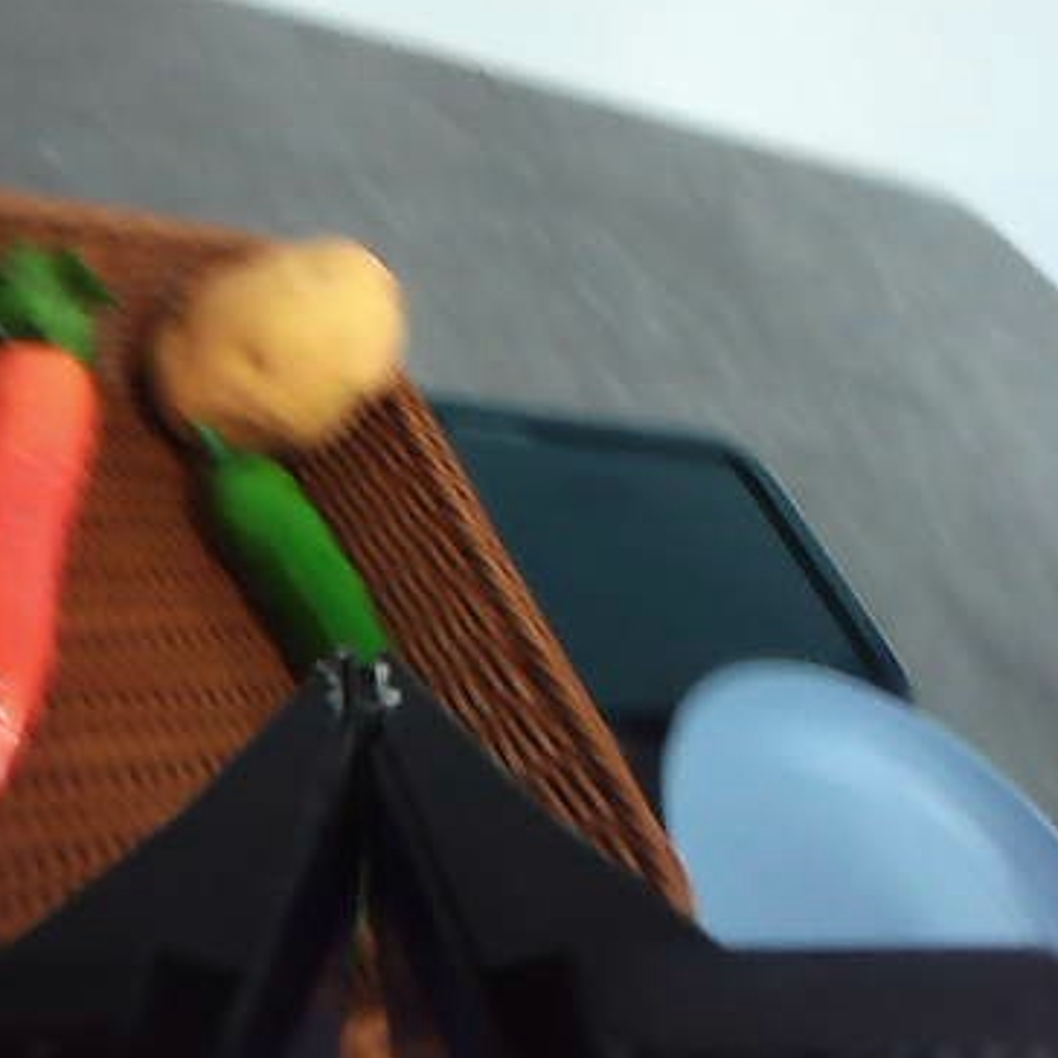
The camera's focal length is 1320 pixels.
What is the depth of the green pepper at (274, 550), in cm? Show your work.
True size: about 3.0 cm
Edge pixels: (240, 572), (323, 520)
Size in the image = sqrt((323 - 240)^2 + (572 - 520)^2) = 98 px
Depth = focal length * true size / size in the image = 1320 * 3.0 / 98 = 40.4 cm
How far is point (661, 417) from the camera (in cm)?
63.8
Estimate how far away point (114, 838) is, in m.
0.331
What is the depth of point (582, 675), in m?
0.467
